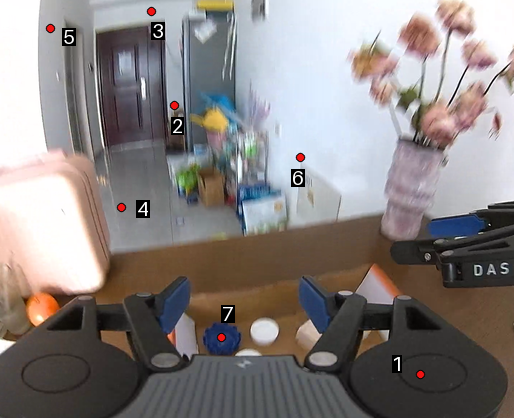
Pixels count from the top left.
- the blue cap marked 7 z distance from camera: 34 centimeters.
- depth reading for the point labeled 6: 160 centimeters.
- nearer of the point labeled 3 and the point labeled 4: The point labeled 4.
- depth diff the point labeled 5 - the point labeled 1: 157 centimeters.
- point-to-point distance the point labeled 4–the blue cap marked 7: 238 centimeters.
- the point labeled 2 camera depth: 414 centimeters.
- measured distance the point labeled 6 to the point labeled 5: 277 centimeters.
